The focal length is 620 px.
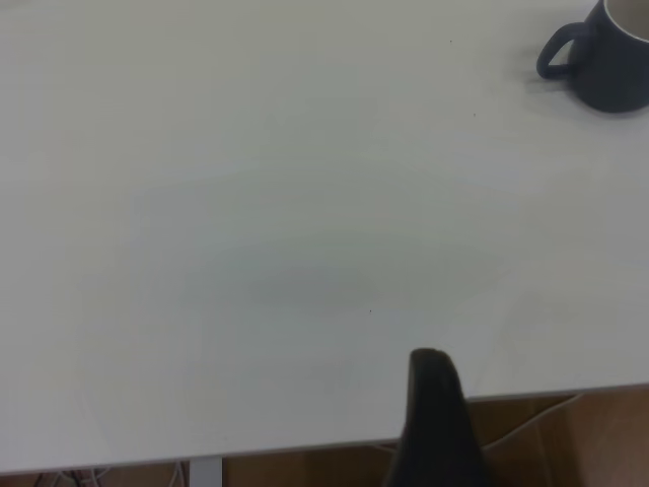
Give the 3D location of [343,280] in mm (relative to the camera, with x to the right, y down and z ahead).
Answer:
(10, 24, 503)

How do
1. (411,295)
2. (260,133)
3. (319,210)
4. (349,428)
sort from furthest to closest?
(260,133)
(319,210)
(411,295)
(349,428)

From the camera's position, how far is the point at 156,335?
0.484 m

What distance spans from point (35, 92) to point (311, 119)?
25.9 cm

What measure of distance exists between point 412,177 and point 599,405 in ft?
3.359

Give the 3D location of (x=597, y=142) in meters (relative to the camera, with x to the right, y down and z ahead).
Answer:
(0.238, -0.097, 0.559)

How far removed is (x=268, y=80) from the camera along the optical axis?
591 millimetres

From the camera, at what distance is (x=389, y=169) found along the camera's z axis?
54.8 cm

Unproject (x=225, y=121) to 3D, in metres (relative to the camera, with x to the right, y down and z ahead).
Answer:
(-0.097, -0.119, 0.571)

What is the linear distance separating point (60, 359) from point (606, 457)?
1.181 m

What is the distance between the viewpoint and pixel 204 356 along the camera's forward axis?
476mm

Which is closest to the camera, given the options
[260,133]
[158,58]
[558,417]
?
[260,133]

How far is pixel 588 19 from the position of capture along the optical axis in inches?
20.52

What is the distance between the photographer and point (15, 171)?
54.8cm

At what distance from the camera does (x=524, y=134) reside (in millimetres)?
564

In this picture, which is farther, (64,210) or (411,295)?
(64,210)

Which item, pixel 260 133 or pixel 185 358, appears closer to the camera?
pixel 185 358

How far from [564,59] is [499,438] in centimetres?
93.3

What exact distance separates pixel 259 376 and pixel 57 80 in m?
0.349

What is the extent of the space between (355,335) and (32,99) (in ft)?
1.225

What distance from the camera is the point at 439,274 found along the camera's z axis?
504 millimetres

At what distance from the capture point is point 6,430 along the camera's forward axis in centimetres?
45.3

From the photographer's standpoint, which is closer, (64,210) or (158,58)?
(64,210)
